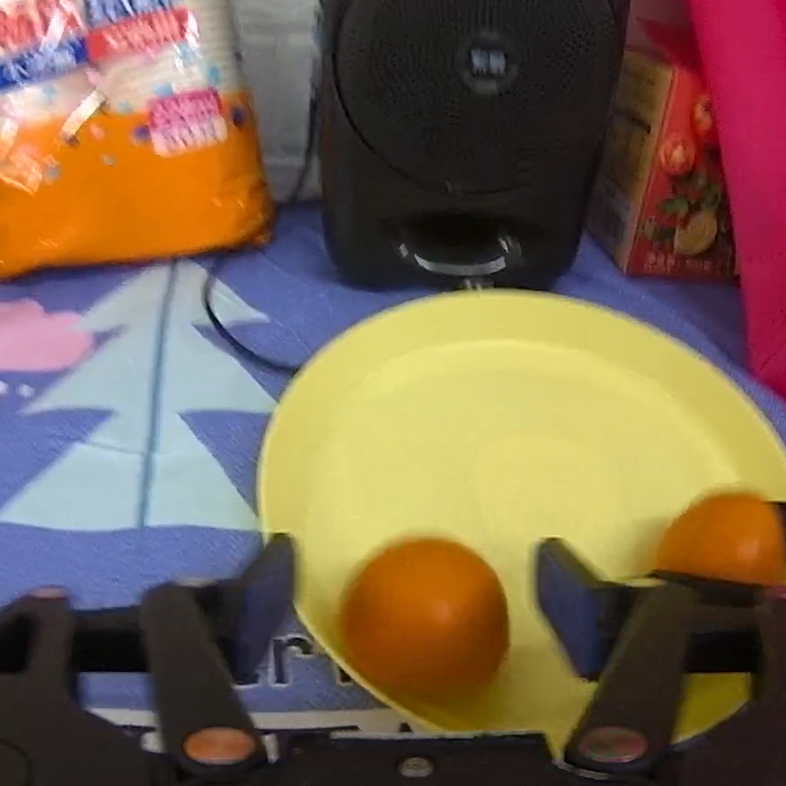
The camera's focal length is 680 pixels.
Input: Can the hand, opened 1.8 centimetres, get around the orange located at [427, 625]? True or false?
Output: False
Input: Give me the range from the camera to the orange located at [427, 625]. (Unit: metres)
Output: About 0.157 metres from the camera.
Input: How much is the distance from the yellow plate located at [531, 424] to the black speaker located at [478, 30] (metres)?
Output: About 0.161 metres, straight-line.
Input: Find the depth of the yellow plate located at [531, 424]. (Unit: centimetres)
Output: It's roughly 25.1 centimetres from the lens.
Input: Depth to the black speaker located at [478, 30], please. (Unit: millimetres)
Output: Maybe 246 millimetres.
